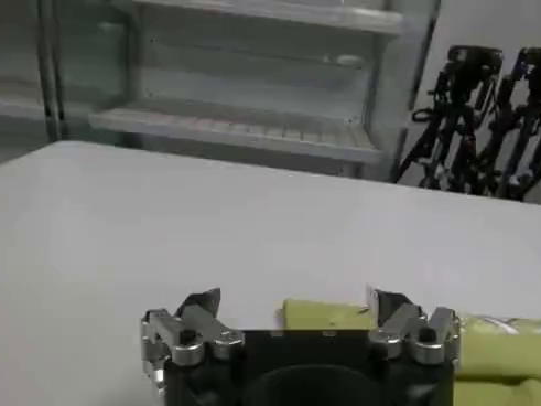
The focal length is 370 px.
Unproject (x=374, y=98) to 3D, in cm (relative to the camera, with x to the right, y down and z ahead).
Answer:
(36.7, -36.8, 128.5)

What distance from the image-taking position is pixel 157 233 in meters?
0.416

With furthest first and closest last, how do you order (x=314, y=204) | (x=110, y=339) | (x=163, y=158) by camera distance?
(x=163, y=158), (x=314, y=204), (x=110, y=339)

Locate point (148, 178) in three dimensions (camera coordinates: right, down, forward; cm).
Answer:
(-18.7, -3.8, 56.0)

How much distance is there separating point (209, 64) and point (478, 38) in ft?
3.664

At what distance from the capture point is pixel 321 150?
3.601 feet

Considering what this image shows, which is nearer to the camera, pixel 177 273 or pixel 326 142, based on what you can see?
pixel 177 273

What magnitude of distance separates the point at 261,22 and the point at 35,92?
2.696ft

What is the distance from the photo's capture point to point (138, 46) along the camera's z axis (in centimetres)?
138.0

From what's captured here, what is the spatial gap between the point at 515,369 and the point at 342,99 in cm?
126.8

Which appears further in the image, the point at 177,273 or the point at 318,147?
the point at 318,147

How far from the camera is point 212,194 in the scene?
0.533 meters

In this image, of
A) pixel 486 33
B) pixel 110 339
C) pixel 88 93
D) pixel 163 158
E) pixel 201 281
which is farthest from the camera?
pixel 486 33

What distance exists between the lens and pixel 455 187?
1.155 metres

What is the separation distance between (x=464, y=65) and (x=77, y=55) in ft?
3.790

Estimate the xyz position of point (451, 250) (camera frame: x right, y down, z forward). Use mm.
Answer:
(231, 61, 459)

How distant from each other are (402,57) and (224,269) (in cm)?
92.8

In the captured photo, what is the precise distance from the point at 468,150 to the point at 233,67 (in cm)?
88.1

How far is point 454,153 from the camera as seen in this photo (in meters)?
1.156

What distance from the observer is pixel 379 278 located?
1.268 feet

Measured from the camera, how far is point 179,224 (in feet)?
1.445

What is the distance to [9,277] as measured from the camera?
319mm

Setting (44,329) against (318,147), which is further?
(318,147)
